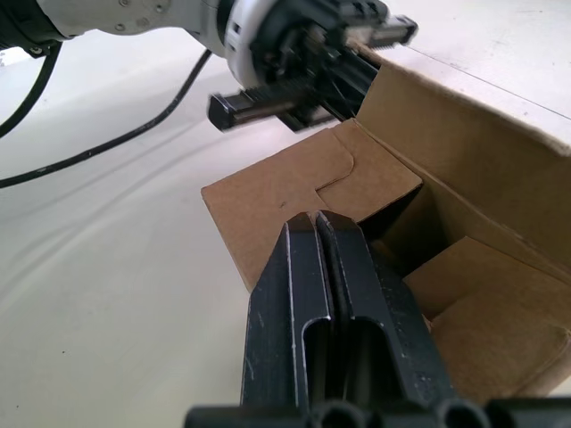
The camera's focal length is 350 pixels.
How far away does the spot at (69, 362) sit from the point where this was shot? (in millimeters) 160 mm
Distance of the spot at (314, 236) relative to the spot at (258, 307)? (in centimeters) 2.0 cm
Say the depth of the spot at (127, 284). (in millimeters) 187 mm
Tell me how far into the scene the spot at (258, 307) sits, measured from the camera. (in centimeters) 6.5 cm
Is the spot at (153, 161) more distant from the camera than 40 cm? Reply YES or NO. NO
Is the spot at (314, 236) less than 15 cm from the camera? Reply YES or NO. YES
